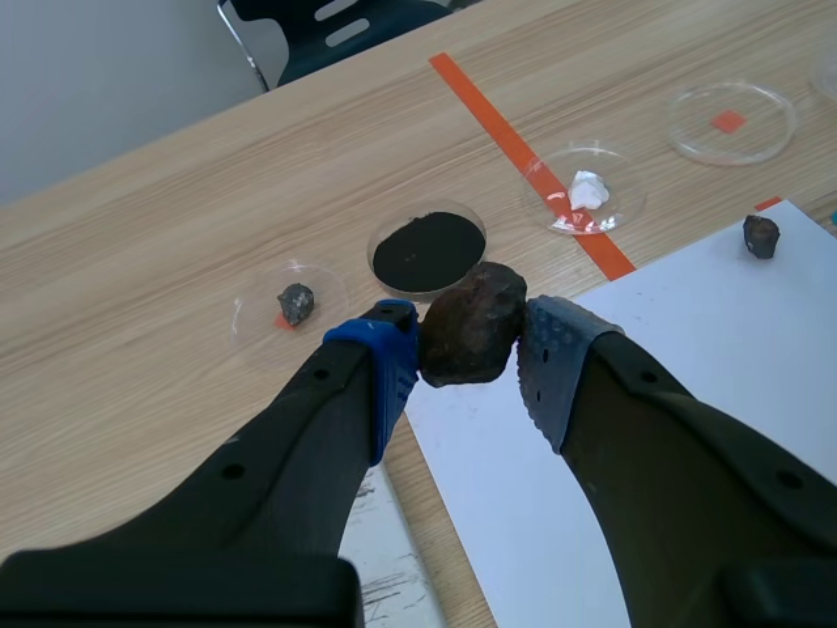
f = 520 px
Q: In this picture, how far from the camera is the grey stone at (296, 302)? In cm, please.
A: It's 36.2 centimetres away.
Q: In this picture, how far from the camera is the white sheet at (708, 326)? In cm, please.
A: It's 31.2 centimetres away.
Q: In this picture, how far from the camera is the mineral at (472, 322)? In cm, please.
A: It's 14.3 centimetres away.
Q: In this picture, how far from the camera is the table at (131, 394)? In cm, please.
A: It's 37.0 centimetres away.
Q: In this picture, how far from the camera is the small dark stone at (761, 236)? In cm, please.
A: It's 31.7 centimetres away.
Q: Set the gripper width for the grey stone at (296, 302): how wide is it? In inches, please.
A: Around 1.1 inches, I'd say.
